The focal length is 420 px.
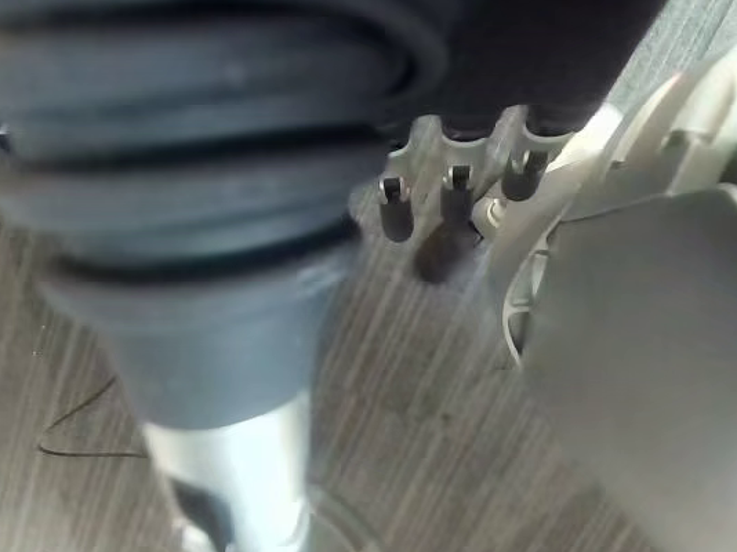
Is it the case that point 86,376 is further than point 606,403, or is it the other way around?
point 86,376

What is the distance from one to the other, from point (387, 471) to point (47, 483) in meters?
0.633

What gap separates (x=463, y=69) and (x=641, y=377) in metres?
0.099

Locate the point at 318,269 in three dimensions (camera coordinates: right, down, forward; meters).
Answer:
(-0.008, -0.001, 0.063)

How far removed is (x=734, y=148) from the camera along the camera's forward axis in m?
0.127

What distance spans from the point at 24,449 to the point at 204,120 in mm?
995

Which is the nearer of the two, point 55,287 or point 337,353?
point 55,287

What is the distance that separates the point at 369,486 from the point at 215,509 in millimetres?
732

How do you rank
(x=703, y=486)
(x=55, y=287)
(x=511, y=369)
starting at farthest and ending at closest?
(x=511, y=369) → (x=703, y=486) → (x=55, y=287)

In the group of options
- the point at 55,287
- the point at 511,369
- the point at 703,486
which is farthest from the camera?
the point at 511,369

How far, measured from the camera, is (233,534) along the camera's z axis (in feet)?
0.292

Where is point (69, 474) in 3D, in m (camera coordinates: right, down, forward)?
(-0.548, 0.364, 0.765)

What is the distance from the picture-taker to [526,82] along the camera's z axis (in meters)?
0.103

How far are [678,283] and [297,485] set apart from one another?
4.45 inches

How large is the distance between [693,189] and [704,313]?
1.80 inches

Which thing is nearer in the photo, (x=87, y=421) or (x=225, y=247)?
(x=225, y=247)

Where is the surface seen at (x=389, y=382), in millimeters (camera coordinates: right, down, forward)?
(35, 175, 677)

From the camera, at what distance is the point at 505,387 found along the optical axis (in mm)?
665

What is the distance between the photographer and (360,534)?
0.747m

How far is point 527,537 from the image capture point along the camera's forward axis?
0.725m

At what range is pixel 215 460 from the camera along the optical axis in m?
0.064

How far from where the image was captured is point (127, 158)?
0.047m

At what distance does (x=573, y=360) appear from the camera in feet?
0.501
